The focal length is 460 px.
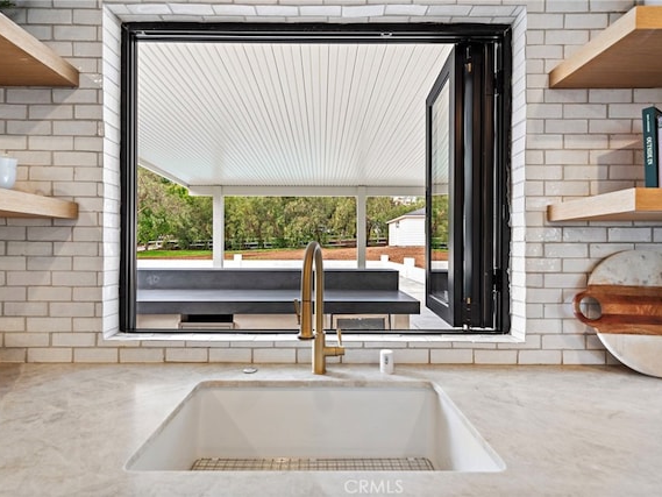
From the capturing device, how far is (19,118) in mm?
1477

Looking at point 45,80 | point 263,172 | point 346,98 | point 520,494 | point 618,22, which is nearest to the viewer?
point 520,494

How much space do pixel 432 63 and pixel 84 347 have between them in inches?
82.6

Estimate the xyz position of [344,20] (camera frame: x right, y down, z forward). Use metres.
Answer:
(0.05, -0.76, 1.54)

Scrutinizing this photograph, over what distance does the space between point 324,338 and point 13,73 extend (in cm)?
122

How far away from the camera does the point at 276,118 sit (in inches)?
149

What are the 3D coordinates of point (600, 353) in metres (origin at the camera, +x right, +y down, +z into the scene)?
(0.86, 0.34, 1.50)

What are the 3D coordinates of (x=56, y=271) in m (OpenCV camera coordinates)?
(-0.89, 0.08, 1.48)

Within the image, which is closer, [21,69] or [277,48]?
[21,69]

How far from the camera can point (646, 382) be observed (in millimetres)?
1337

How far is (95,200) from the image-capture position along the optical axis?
1.48m

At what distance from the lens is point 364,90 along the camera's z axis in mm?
2995

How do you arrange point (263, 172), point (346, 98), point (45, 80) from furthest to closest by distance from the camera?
1. point (263, 172)
2. point (346, 98)
3. point (45, 80)

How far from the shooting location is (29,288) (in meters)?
1.48

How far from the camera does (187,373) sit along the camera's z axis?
1.38 m

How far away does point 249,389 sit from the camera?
131 cm

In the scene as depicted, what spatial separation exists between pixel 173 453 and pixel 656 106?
1728mm

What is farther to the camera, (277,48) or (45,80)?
(277,48)

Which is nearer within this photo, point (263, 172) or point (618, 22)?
point (618, 22)

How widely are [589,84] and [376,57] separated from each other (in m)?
1.24

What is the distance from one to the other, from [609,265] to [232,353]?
48.1 inches

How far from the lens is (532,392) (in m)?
1.23

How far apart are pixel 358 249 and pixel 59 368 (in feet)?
18.8
